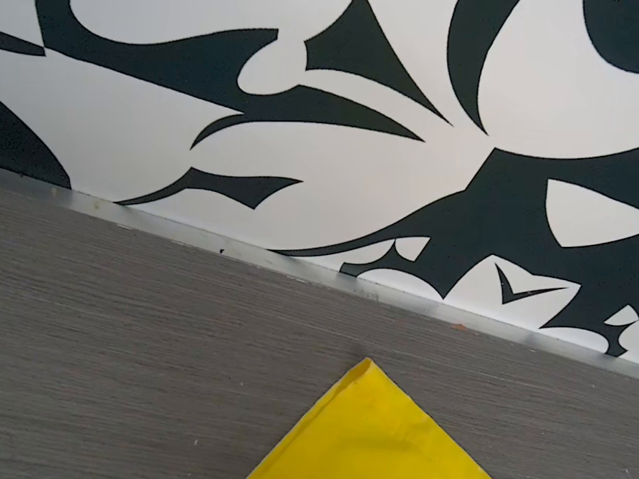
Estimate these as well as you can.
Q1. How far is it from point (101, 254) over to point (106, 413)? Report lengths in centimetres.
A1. 13.1 centimetres

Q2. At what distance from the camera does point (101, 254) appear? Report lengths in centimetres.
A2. 42.7 centimetres

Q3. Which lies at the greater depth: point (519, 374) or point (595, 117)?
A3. Point (519, 374)

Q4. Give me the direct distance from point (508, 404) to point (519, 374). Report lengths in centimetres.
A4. 3.6 centimetres

